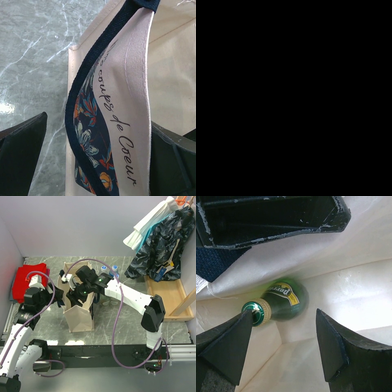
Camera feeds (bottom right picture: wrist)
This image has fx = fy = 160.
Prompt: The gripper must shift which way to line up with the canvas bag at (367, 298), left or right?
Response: right

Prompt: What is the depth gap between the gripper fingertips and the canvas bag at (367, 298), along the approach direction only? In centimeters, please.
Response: 10.3

